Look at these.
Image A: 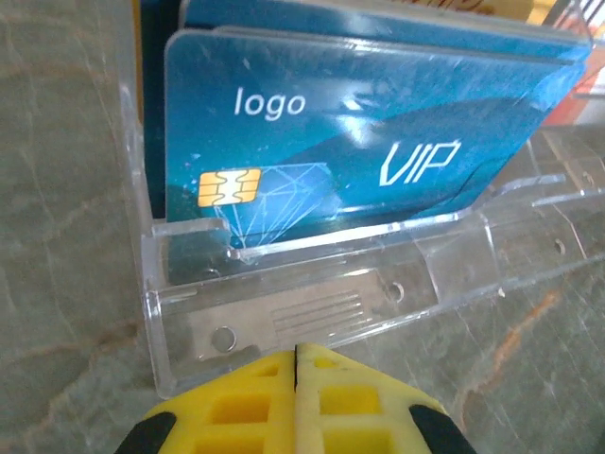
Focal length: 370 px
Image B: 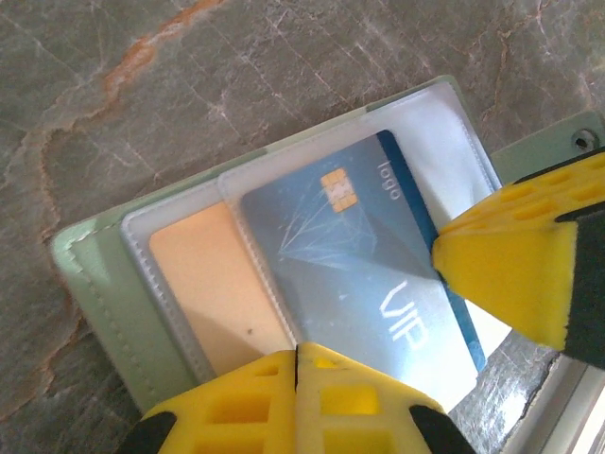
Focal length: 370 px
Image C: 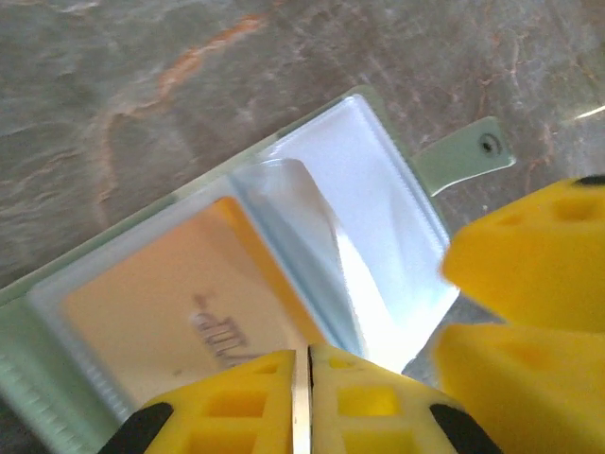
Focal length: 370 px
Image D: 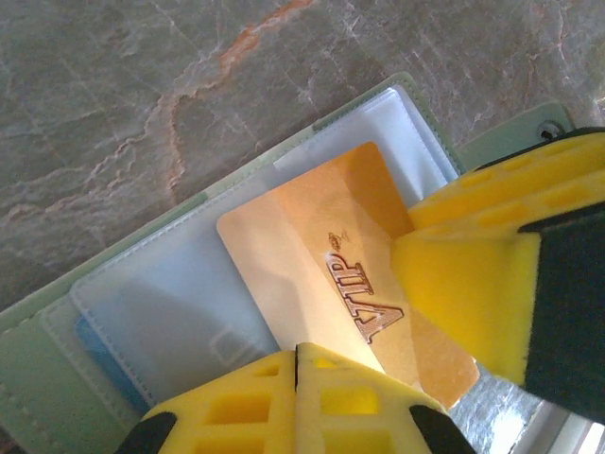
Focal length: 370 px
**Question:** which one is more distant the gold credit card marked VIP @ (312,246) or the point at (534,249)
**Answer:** the gold credit card marked VIP @ (312,246)

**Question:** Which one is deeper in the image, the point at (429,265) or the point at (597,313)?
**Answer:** the point at (429,265)

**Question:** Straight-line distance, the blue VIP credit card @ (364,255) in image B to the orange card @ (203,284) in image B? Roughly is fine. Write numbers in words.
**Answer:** forty-five millimetres

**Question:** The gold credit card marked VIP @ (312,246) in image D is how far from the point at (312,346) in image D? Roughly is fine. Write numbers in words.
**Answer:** twenty-seven millimetres

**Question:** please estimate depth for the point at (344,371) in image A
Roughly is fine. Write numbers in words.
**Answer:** seventy-six millimetres

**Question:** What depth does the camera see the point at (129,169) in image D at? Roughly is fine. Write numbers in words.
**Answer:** ninety-two millimetres

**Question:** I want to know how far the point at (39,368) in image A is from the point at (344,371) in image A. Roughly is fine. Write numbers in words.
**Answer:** seventy-three millimetres

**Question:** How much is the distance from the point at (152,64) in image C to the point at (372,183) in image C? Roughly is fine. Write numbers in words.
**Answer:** ninety millimetres

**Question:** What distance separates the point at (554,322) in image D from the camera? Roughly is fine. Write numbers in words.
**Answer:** seventy-two millimetres

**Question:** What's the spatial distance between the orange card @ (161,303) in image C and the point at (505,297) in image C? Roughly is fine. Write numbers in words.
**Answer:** ninety millimetres

